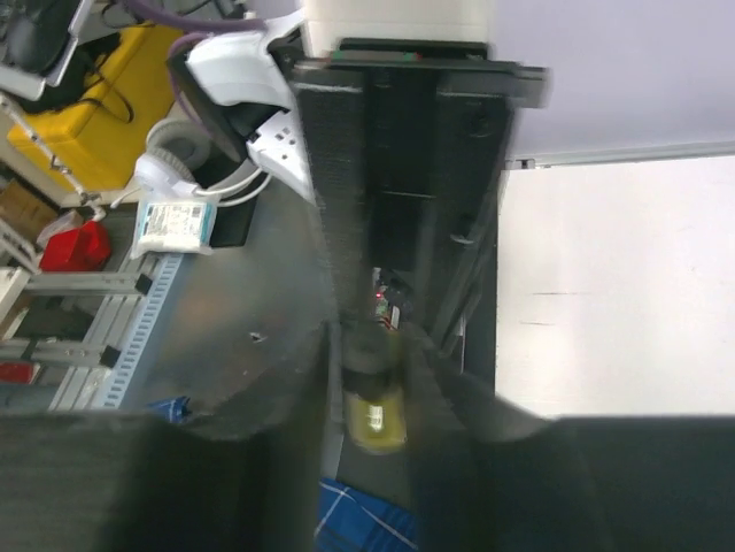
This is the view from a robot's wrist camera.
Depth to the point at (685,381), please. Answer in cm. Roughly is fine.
45 centimeters
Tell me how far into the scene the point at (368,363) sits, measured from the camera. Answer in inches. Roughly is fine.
6 inches
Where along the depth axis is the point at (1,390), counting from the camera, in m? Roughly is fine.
0.81 meters
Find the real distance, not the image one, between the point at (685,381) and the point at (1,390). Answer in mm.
1058 millimeters
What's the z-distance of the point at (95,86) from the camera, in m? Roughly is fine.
2.04 meters
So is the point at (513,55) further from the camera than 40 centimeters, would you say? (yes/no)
yes
